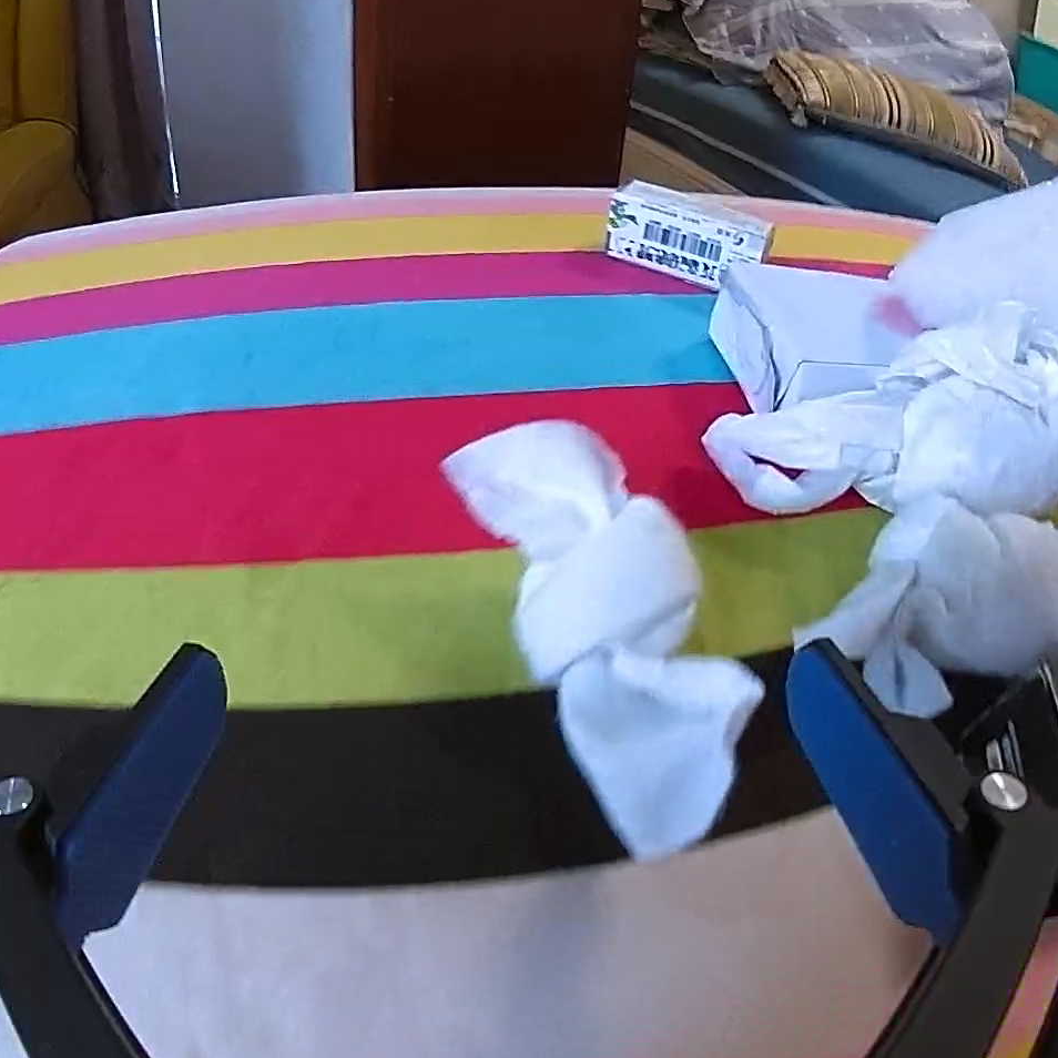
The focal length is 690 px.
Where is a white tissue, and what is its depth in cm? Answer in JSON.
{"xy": [611, 582], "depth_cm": 14.0}
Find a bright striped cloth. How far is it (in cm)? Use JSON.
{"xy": [396, 948], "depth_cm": 10.9}
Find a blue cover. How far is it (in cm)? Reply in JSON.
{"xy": [734, 132], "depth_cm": 123.9}
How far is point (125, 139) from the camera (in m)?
1.223
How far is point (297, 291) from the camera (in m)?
0.280
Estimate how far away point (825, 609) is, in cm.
17.3
